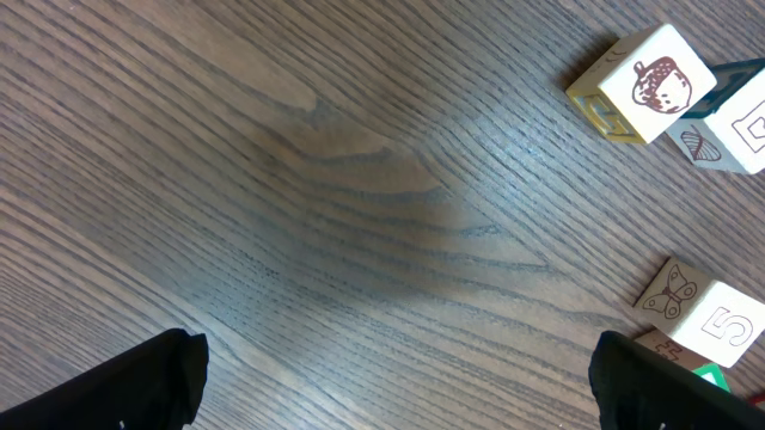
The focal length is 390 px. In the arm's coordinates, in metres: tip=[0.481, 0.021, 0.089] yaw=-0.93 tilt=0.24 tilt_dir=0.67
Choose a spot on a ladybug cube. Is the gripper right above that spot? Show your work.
Ladybug cube: pixel (649, 79)
Going straight down, the gripper lands at: (383, 244)
Offset right in the picture ~ 0.096 m
Offset up in the picture ~ 0.072 m
Picture right, in the arm's axes = (cos(yaw), sin(yaw)) = (cos(-0.93), sin(-0.93)) = (0.598, -0.802)
Picture up, in the arm's axes = (-sin(yaw), cos(yaw)) = (0.802, 0.598)
Move = offset right * picture right + offset up * picture up = 0.096 * (0.598, -0.802) + 0.072 * (0.802, 0.598) = (0.115, -0.034) m
Target = tip + move = (0.481, 0.021) + (0.115, -0.034) = (0.596, -0.013) m
Distance to move = sqrt(0.115**2 + (-0.034)**2) = 0.120 m
Lined up (within 0.02 m)? 0.120 >= 0.02, so no
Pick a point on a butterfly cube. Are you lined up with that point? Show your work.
Butterfly cube: pixel (705, 314)
Going straight down, the gripper lands at: (383, 244)
Offset right in the picture ~ 0.134 m
Offset up in the picture ~ -0.020 m
Picture right, in the arm's axes = (cos(yaw), sin(yaw)) = (cos(-0.93), sin(-0.93)) = (0.598, -0.802)
Picture up, in the arm's axes = (-sin(yaw), cos(yaw)) = (0.802, 0.598)
Move = offset right * picture right + offset up * picture up = 0.134 * (0.598, -0.802) + (-0.020) * (0.802, 0.598) = (0.064, -0.119) m
Target = tip + move = (0.481, 0.021) + (0.064, -0.119) = (0.545, -0.098) m
Distance to move = sqrt(0.064**2 + (-0.119)**2) = 0.135 m
Lined up (within 0.02 m)? 0.135 >= 0.02, so no
